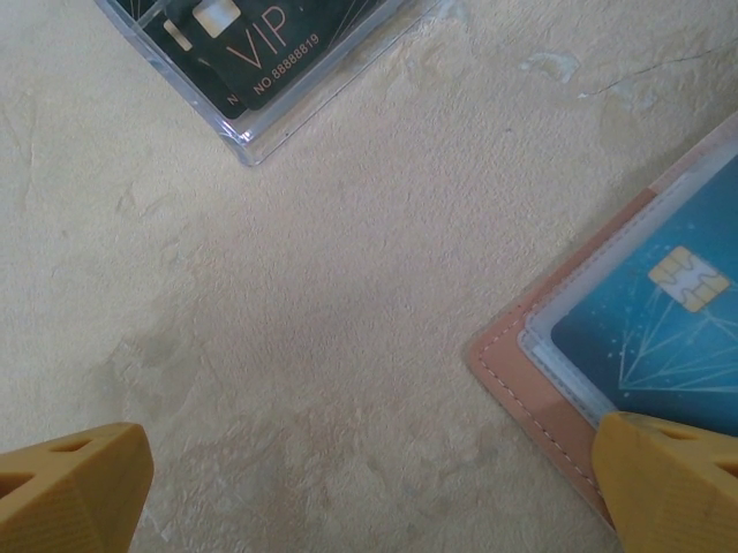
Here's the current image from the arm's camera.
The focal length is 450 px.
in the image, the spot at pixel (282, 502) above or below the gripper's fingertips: below
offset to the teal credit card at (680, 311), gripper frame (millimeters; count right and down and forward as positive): 64, -25, 10
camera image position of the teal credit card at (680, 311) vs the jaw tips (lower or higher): higher
